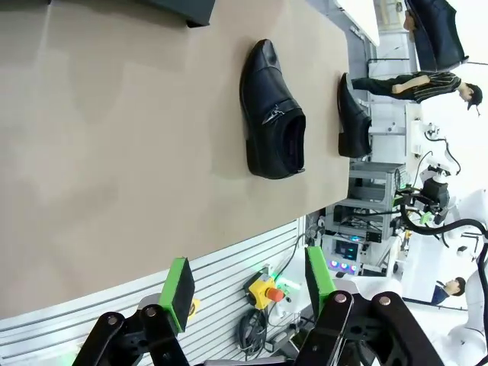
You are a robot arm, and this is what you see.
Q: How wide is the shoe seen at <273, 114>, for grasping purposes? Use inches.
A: 4.1in
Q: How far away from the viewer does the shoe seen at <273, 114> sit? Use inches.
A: 18.5in
